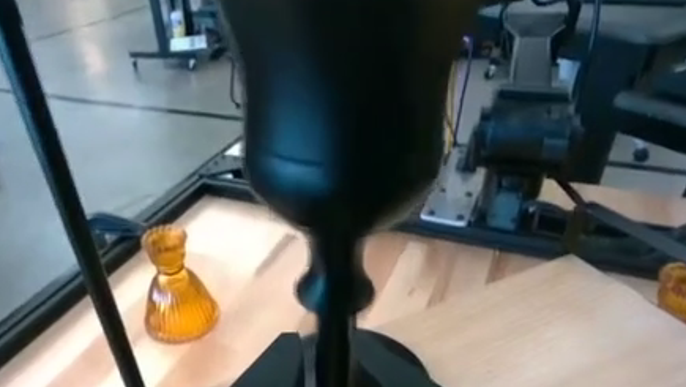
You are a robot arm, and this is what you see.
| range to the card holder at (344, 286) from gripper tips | No card holder in view |
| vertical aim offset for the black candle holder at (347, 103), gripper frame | Up 2.1 inches |
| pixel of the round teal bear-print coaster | Not found |
